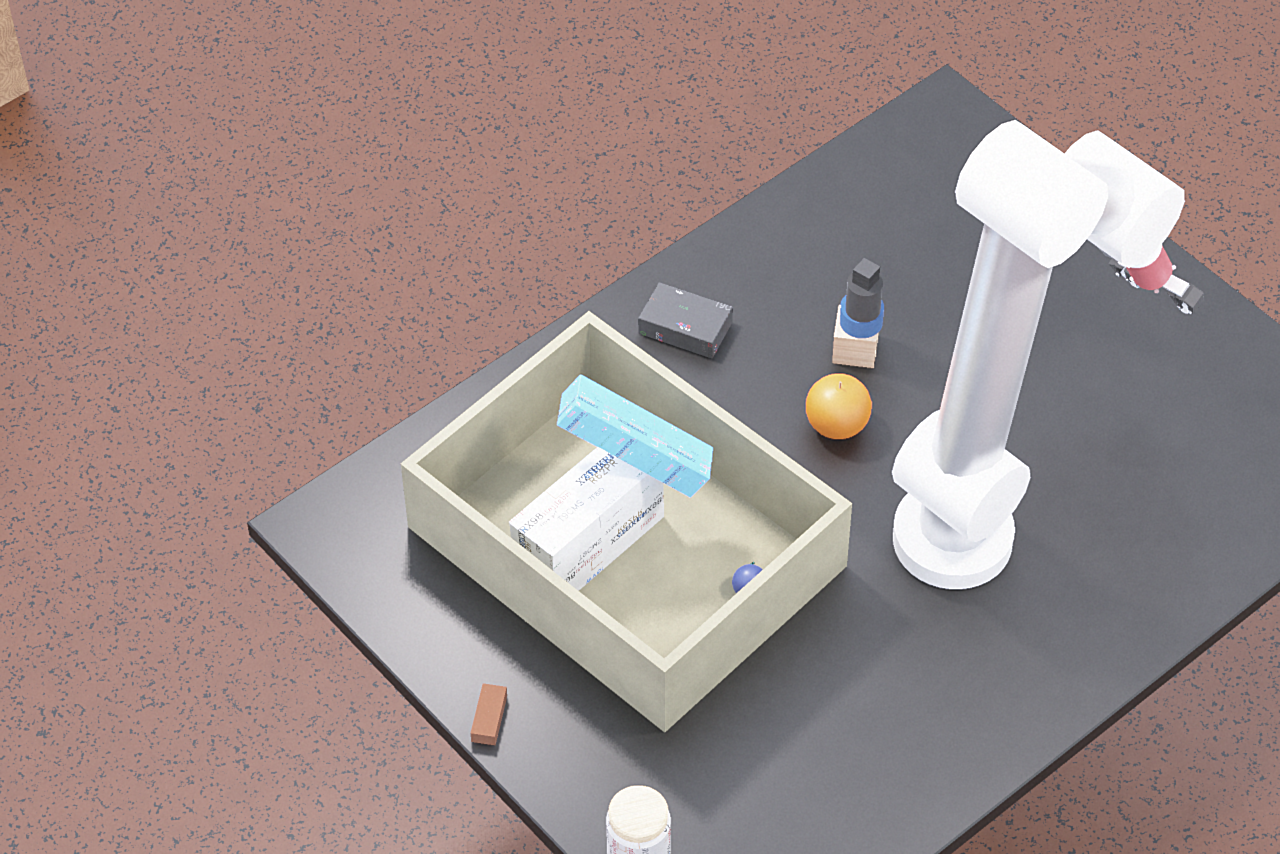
Which of the cylinder seen at (863, 301) and the surface at (223, 530) is at the greater distance from the camera? Reply in plain English.
That would be the surface at (223, 530).
what is distance between the box seen at (685, 320) and the cylinder seen at (863, 301)
Reply in plain English.
Looks like 0.23 metres.
is the box seen at (685, 320) further away than 2 metres from cam
True or false?
true
Farther one, the surface at (604, 382) or the surface at (1041, 238)? Reply in plain English.
The surface at (604, 382) lies farther out.
